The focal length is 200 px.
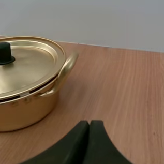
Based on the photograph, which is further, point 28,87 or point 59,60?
point 59,60

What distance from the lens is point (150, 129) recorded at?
10.86 inches

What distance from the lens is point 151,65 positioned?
40.8cm

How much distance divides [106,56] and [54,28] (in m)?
0.157

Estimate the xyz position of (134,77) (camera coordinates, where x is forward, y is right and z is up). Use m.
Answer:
(0.379, 0.101, 0.009)

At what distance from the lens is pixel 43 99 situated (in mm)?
276

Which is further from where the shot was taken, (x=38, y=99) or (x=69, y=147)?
(x=38, y=99)

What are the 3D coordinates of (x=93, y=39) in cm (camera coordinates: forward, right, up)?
(49.4, 2.9, 10.4)

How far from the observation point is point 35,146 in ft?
0.888

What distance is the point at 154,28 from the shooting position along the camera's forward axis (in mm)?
428

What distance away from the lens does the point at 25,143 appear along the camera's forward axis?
27.7cm

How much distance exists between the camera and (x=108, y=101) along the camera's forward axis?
1.077 feet

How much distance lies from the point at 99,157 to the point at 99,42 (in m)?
0.439

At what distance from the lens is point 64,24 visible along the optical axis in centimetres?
49.4

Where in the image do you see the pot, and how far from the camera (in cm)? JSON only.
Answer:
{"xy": [8, 112], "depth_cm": 26.2}

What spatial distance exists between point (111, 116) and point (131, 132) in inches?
1.58

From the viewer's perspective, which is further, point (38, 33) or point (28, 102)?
point (38, 33)

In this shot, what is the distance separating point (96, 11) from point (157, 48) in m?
0.167
